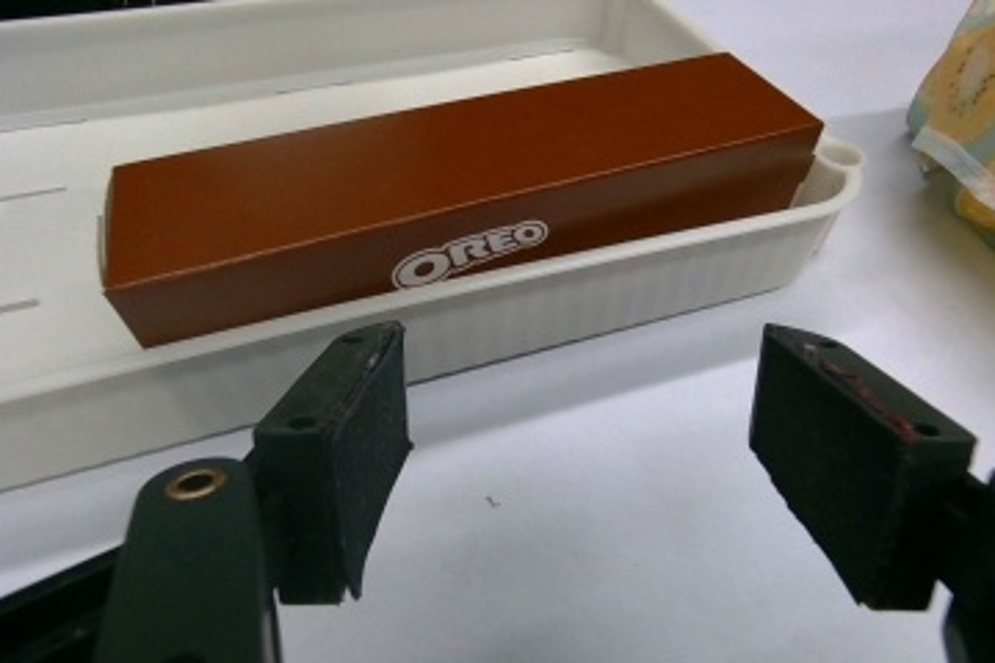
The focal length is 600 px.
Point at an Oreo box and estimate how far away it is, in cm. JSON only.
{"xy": [446, 194], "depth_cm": 14.8}
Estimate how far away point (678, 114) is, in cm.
17.2
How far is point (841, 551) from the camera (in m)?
0.08
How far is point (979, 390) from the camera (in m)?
0.18
